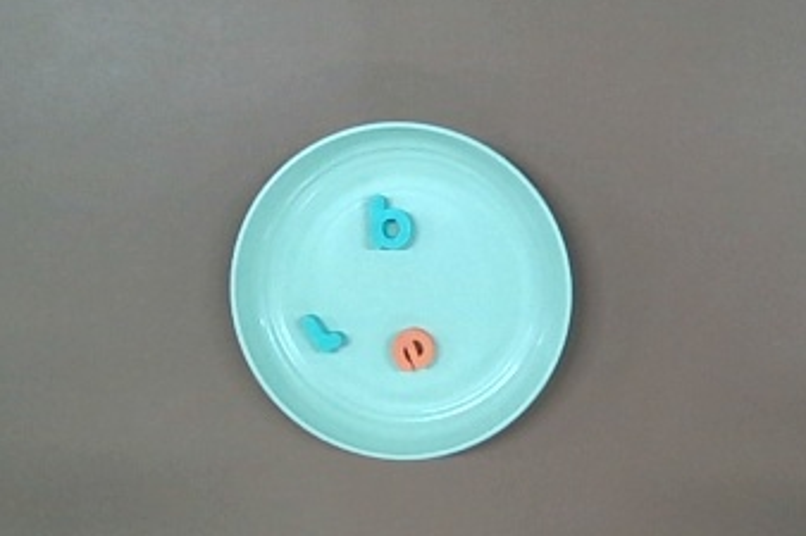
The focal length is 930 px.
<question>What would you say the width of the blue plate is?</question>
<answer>7.8 inches.</answer>
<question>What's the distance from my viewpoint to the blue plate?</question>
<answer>21.5 inches.</answer>
